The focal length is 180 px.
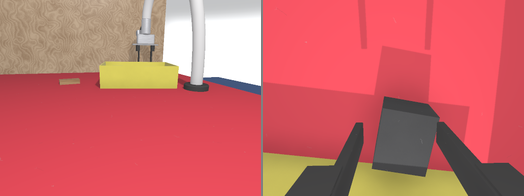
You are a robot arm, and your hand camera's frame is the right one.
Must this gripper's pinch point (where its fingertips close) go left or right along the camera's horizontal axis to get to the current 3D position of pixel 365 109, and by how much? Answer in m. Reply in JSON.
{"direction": "left", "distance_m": 0.039}

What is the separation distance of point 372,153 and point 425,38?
15.2cm

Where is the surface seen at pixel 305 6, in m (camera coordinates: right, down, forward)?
(-0.093, -0.096, 0.194)

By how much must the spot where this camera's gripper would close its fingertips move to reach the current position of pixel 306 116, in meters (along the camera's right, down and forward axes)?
(-0.109, -0.006, 0.068)

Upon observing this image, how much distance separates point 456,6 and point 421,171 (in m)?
0.174

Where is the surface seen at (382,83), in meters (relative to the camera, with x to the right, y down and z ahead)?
(-0.013, -0.016, 0.213)

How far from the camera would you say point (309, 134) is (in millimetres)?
224

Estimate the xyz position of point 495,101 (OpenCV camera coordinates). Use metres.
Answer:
(0.122, 0.004, 0.220)

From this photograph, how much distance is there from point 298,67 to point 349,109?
0.240 feet

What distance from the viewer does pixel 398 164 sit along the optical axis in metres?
0.177

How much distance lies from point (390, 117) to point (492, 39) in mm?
145

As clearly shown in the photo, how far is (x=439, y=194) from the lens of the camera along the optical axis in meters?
0.193

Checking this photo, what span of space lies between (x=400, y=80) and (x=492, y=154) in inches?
5.95

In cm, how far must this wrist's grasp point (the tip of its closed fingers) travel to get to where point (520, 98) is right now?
16.4

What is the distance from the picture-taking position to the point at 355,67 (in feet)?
0.683

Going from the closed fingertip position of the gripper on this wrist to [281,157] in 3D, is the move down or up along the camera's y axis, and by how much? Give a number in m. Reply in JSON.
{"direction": "down", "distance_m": 0.044}

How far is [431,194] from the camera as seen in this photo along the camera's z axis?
19.2cm

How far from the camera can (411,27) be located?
0.201 metres

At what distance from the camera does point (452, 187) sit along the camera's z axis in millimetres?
208

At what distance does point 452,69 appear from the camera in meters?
0.211

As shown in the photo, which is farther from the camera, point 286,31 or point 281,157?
point 281,157

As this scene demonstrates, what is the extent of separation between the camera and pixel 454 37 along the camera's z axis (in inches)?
8.02

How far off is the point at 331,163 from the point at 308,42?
0.469 feet
